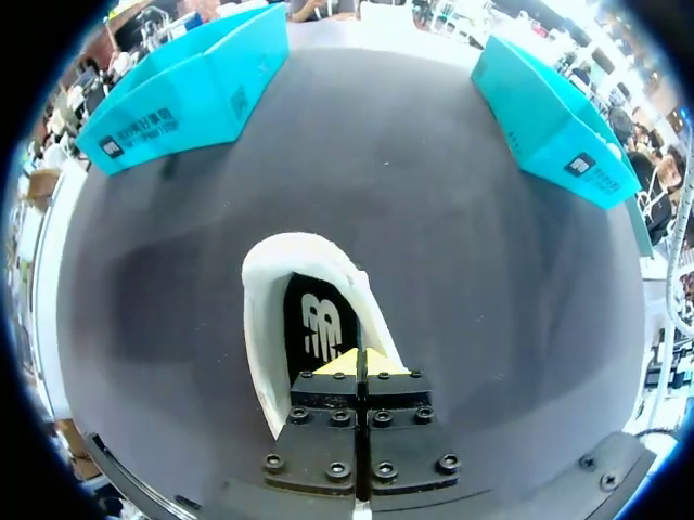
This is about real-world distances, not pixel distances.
A straight line from the spot at (373, 103) to the spot at (333, 147) would be 11.3 cm long.
From the viewpoint of this photo, the spot at (419, 184) is 23.9 cm away.
Taking depth into account, the spot at (401, 127) and the spot at (488, 209) are 15.5 cm apart.
The camera depth at the spot at (207, 407) is 16.2 cm.
